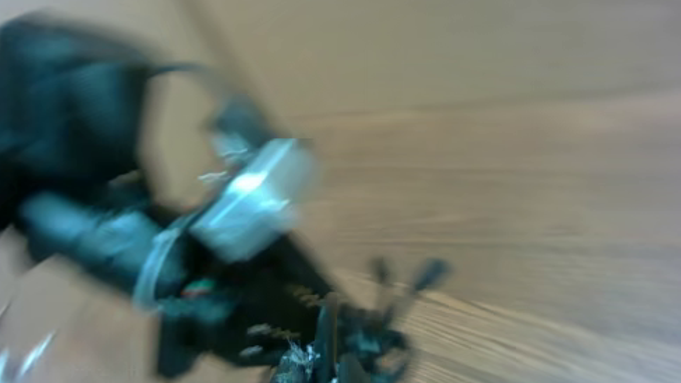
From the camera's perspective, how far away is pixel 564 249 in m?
0.493

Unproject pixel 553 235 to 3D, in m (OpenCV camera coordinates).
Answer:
(0.240, 0.050, 0.514)

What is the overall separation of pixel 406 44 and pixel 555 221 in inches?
16.13

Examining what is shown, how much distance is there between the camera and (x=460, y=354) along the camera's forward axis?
45.7cm

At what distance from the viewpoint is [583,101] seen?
662 mm

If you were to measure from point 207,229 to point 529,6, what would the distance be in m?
0.605

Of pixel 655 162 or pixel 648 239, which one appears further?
pixel 655 162

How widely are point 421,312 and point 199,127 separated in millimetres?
759

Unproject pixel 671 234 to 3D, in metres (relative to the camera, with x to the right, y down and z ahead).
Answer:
(0.330, 0.043, 0.451)

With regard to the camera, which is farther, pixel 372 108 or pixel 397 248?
pixel 372 108

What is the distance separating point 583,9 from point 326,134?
522 millimetres

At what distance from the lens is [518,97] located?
2.400 feet

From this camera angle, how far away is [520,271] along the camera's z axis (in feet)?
1.630

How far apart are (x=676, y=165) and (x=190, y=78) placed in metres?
0.931

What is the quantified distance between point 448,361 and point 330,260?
24.9 centimetres

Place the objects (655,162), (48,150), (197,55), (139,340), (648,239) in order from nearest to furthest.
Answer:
1. (48,150)
2. (648,239)
3. (655,162)
4. (139,340)
5. (197,55)

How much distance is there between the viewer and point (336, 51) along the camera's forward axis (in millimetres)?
888

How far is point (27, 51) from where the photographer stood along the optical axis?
0.614ft

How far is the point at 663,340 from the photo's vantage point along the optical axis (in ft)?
1.254

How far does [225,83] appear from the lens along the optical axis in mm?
1121

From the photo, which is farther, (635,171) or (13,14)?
(13,14)

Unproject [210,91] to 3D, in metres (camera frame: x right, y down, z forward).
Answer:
(-0.312, -0.239, 1.090)

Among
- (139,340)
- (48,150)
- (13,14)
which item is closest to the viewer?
(48,150)
